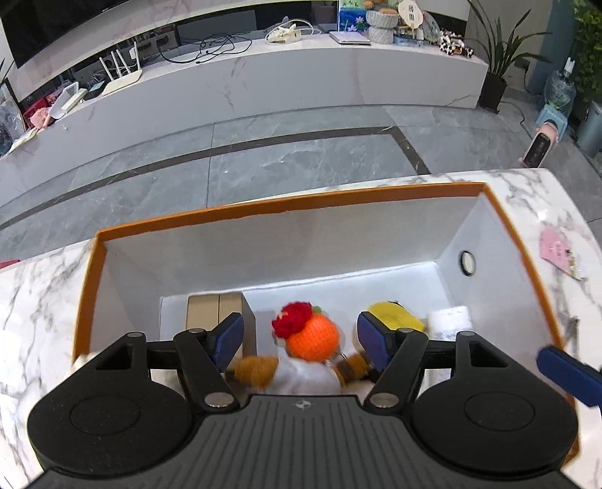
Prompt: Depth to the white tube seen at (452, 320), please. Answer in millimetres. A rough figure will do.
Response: approximately 208 mm

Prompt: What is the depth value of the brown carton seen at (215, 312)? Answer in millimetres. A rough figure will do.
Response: approximately 189 mm

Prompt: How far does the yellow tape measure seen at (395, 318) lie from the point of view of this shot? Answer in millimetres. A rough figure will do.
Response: approximately 220 mm

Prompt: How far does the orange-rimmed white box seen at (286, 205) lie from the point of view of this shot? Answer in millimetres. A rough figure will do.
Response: approximately 172 mm

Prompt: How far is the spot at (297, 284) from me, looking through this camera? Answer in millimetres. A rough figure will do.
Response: approximately 261 mm

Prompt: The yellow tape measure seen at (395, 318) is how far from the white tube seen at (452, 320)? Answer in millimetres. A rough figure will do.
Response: approximately 50 mm

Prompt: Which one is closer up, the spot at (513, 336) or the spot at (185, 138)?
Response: the spot at (513, 336)

